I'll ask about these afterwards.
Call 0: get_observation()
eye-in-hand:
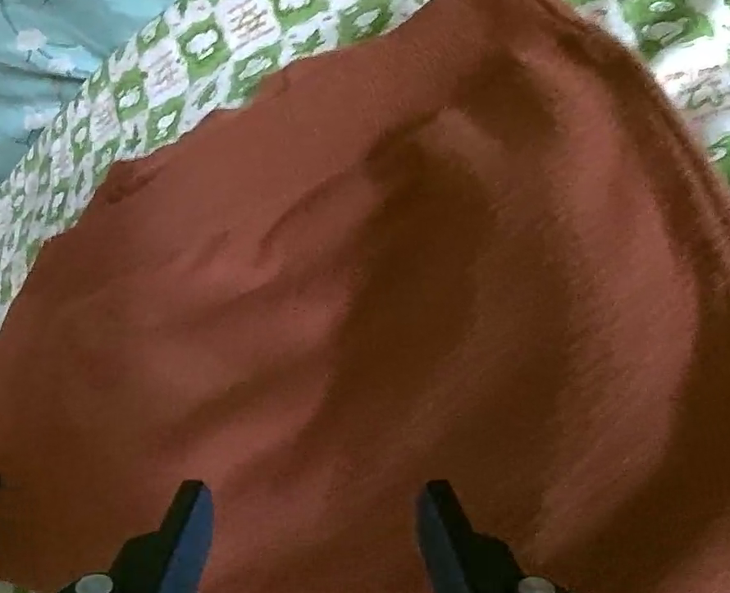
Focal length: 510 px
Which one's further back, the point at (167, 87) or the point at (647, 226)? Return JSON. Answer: {"estimate": "point at (167, 87)"}
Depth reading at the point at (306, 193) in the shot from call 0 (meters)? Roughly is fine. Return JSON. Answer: {"estimate_m": 0.25}
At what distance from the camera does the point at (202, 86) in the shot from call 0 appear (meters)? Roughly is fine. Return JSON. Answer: {"estimate_m": 0.33}
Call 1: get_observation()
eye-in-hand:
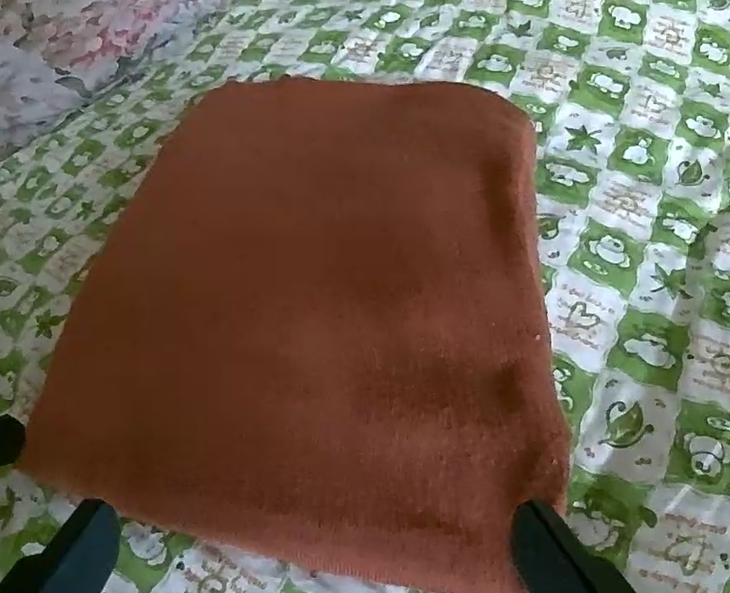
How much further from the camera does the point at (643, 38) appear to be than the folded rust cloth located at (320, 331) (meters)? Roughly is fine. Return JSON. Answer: {"estimate_m": 0.13}
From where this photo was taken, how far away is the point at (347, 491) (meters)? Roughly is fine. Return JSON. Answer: {"estimate_m": 0.16}
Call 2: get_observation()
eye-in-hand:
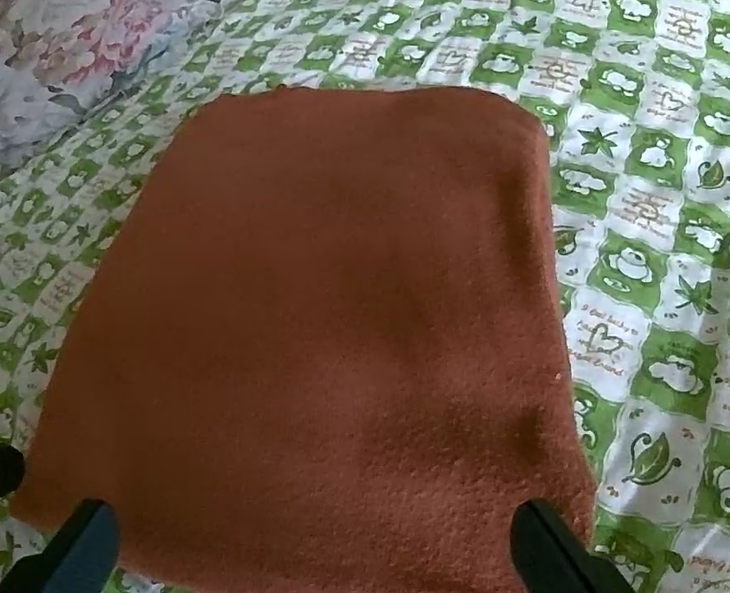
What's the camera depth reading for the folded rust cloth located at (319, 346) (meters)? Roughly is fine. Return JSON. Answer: {"estimate_m": 0.18}
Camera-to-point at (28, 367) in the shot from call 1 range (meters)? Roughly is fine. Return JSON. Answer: {"estimate_m": 0.26}
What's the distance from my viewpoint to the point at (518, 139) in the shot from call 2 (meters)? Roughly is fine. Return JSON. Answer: {"estimate_m": 0.23}
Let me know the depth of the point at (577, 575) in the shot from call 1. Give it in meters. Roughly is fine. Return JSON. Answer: {"estimate_m": 0.08}
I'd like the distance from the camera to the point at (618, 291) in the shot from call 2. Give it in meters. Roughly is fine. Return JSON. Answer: {"estimate_m": 0.23}
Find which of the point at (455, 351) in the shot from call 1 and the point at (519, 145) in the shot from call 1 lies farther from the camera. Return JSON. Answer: {"estimate": "point at (519, 145) in the shot from call 1"}
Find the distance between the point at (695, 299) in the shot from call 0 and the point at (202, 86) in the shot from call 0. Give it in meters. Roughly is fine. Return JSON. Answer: {"estimate_m": 0.33}
